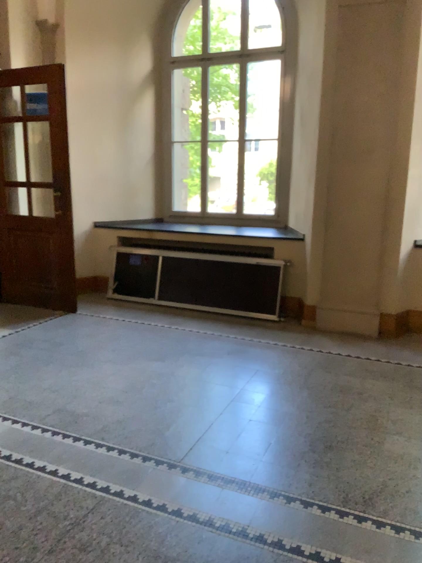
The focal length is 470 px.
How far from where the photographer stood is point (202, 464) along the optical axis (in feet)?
8.30

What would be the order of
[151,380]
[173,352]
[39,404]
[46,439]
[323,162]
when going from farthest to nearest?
[323,162] > [173,352] > [151,380] > [39,404] > [46,439]

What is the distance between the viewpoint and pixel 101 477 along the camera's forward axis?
94.4 inches

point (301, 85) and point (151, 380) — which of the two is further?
point (301, 85)

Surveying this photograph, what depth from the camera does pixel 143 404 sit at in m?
3.17

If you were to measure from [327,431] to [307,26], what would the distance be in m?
3.83

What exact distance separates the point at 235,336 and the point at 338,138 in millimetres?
2130

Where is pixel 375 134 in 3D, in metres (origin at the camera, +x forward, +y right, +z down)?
(4.36, 1.54, -1.31)

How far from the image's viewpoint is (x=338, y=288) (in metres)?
4.70

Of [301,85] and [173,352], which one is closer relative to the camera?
[173,352]

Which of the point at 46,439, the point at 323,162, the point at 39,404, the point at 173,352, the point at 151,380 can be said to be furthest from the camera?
the point at 323,162

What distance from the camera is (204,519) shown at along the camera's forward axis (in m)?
2.12

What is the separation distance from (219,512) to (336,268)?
3.01 meters

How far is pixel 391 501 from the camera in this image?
7.39ft

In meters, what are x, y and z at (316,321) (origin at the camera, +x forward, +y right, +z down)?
(4.86, 1.10, 0.47)

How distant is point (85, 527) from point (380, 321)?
350cm

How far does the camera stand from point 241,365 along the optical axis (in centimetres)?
387

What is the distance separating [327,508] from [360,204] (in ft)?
9.99

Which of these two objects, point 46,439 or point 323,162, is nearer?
point 46,439

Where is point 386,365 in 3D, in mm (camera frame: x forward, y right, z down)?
(3910, 1469, 746)

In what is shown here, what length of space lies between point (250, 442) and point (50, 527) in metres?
1.16

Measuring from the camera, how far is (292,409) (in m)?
3.14

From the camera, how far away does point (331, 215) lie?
4.62 meters
